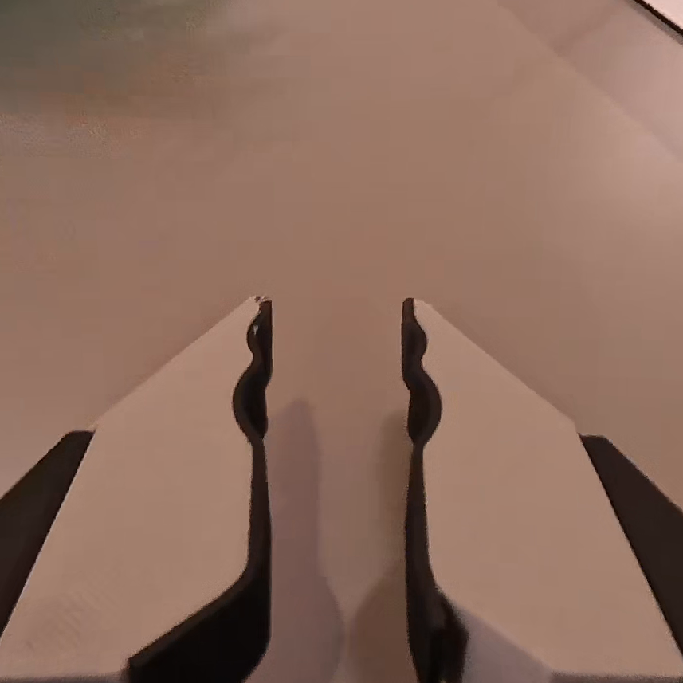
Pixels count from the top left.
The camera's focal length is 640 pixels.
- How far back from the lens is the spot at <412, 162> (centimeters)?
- 26.0 centimeters
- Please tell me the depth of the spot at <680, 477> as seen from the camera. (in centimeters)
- 20.0 centimeters
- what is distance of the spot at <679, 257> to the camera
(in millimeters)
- 246 millimeters
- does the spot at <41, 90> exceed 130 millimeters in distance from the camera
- yes
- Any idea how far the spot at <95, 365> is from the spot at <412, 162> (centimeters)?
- 14.4 centimeters
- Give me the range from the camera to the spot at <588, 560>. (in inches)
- 2.9 inches
